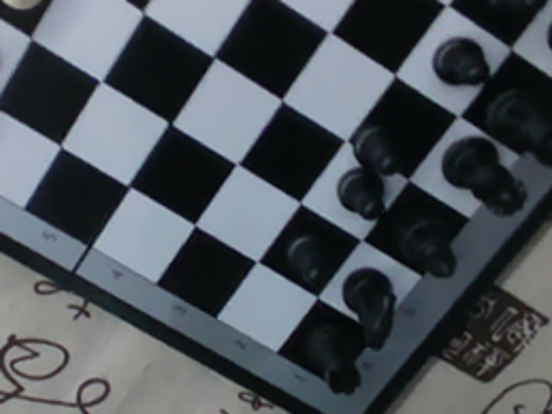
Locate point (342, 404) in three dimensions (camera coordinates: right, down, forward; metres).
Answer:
(0.021, 0.063, 0.310)

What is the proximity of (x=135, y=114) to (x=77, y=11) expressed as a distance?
3.2 cm

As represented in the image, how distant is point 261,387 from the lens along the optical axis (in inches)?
12.03

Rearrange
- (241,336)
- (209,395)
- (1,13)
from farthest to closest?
(209,395) → (241,336) → (1,13)

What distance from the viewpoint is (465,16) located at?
0.892 feet

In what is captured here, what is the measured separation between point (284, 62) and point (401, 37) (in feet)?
0.106

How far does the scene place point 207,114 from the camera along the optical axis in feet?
0.894

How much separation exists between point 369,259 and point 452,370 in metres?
0.058

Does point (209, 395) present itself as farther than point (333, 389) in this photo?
Yes

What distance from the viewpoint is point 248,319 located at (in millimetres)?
296

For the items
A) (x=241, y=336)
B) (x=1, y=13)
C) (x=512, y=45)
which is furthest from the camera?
(x=241, y=336)

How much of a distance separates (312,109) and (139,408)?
0.385 ft

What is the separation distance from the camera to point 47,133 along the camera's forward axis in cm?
26.9

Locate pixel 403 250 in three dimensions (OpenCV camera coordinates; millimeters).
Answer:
(37, 13, 286)

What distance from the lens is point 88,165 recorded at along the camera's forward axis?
273mm

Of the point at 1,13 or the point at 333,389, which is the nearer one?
the point at 1,13

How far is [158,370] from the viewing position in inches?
12.35

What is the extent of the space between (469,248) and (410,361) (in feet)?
0.134

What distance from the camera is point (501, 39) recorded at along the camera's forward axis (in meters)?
0.275

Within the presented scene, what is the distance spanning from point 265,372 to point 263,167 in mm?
68

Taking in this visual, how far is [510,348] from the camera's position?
32.5 centimetres

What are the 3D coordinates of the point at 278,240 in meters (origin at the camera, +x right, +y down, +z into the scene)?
(0.001, 0.010, 0.288)

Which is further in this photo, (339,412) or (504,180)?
(339,412)
